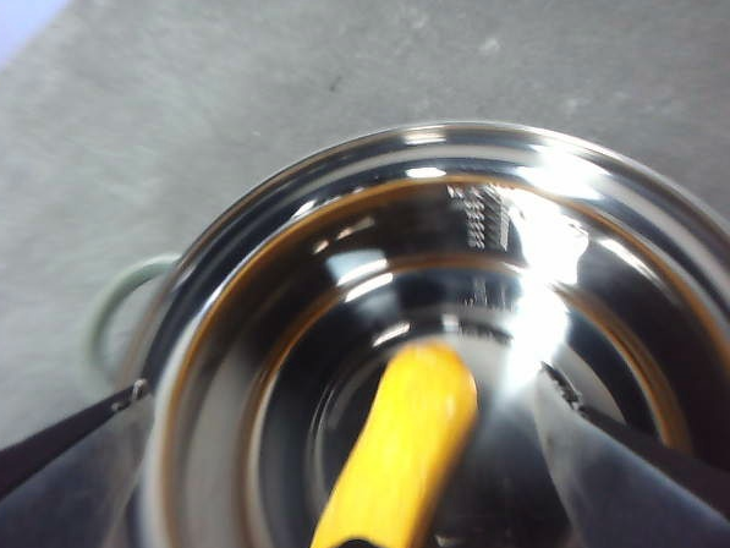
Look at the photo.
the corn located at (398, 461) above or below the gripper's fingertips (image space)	Below.
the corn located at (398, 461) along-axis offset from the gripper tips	66 millimeters.
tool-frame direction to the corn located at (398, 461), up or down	Down.
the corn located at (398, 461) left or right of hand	Right.
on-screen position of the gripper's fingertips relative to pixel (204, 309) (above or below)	Below.
